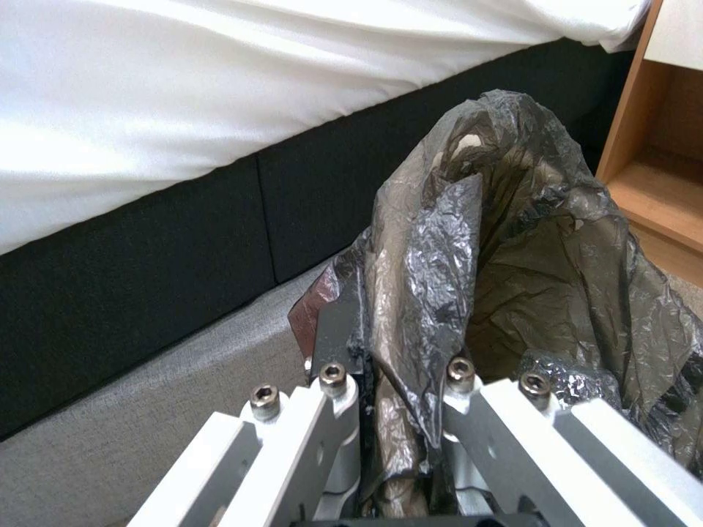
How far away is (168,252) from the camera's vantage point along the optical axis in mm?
377

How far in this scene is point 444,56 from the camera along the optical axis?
16.93 inches

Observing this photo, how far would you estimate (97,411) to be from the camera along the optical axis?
1.312 ft

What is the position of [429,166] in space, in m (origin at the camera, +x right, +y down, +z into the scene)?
(0.031, -0.030, 0.140)

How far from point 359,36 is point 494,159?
10.54 inches

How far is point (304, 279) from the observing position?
1.660ft

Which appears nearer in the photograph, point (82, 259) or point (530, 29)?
point (82, 259)

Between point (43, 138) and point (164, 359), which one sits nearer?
point (43, 138)

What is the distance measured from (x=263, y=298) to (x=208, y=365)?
3.65 inches

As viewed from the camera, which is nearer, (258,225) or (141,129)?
(141,129)

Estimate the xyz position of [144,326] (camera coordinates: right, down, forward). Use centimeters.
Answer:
(-23.1, 4.9, 39.8)

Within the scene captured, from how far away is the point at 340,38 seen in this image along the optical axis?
14.20 inches

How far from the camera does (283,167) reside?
1.362ft

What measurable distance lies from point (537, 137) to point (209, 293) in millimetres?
377

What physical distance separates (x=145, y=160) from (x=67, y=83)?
0.07 m

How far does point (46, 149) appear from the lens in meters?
0.27

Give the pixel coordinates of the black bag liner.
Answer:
(439,293)

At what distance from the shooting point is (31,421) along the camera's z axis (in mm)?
372
